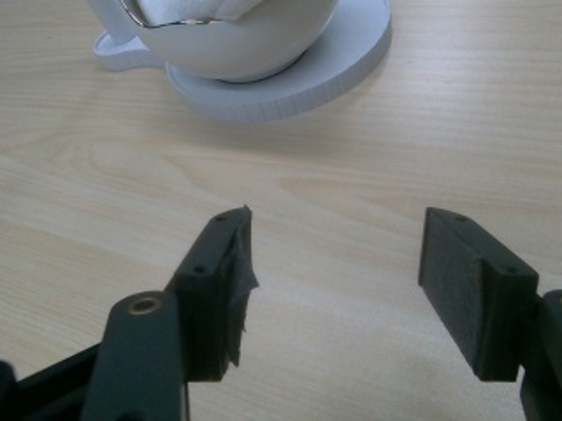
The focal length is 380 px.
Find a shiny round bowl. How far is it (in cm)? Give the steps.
Location: (241, 49)
Opposite edges: (143, 41), (313, 41)
Size in the image = 313 - 143 = 170 px
Real size ≈ 9.6 cm
Depth = focal length · real size / size in the image = 380 · 9.6 / 170 = 21.5 cm
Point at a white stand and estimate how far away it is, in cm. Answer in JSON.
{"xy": [346, 51], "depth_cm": 24.0}
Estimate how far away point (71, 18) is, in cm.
41.3
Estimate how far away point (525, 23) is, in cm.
23.8
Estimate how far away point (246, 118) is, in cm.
24.2
